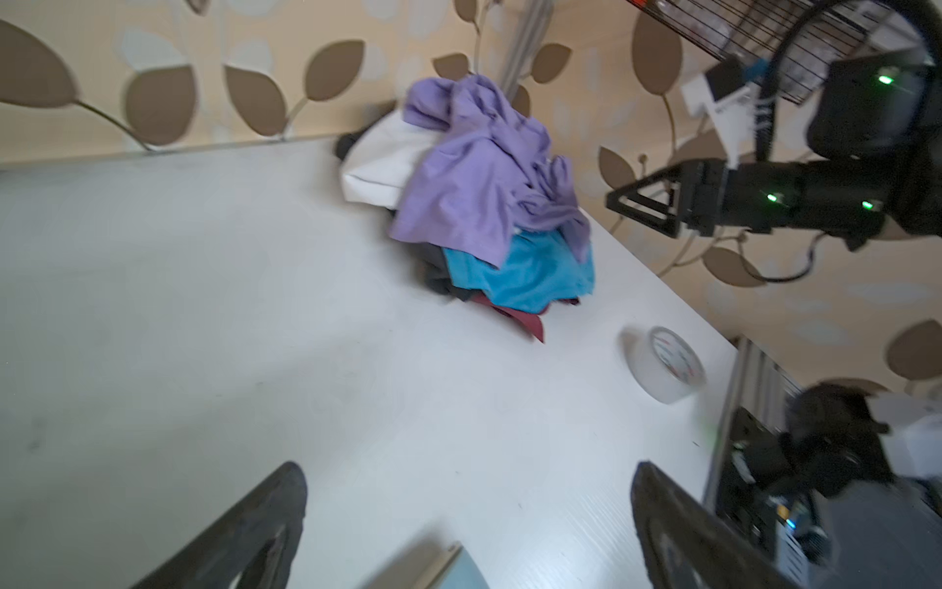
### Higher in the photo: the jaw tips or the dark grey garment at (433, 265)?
The dark grey garment at (433, 265)

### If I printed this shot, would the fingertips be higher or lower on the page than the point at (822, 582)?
Higher

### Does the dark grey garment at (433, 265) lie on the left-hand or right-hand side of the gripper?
Left

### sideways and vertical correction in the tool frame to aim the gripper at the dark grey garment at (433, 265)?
Left by 42 millimetres and down by 67 millimetres

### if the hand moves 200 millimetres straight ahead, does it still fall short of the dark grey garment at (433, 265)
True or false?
True

